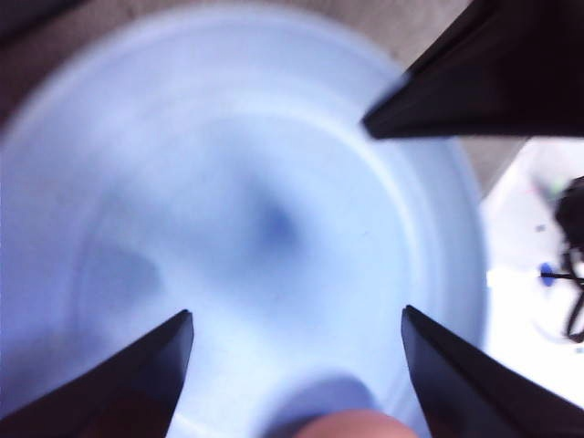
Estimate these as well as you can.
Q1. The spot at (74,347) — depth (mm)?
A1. about 148 millimetres

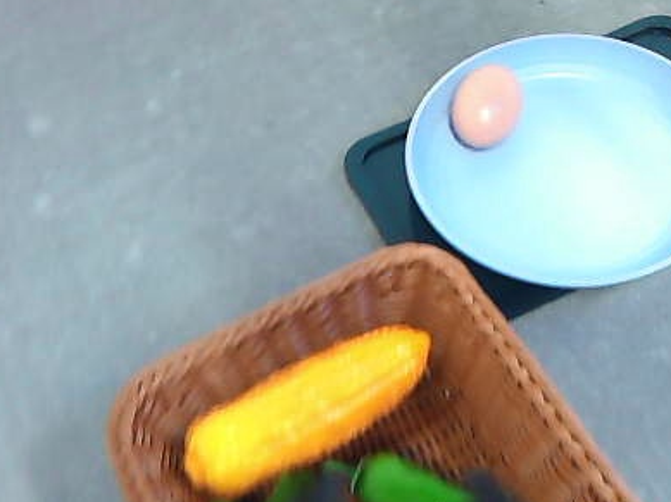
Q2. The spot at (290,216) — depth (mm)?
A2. about 527 millimetres

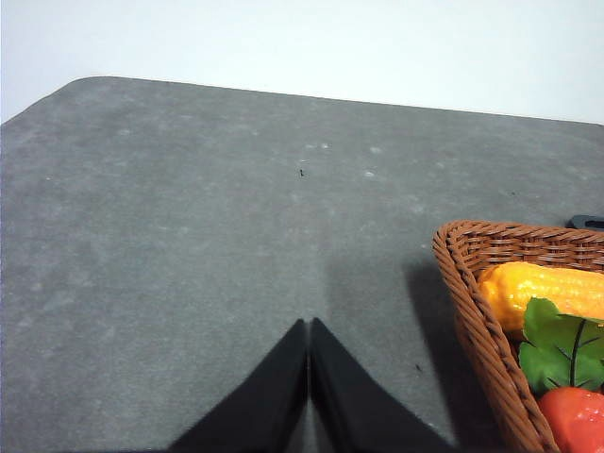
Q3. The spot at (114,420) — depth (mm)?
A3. about 218 millimetres

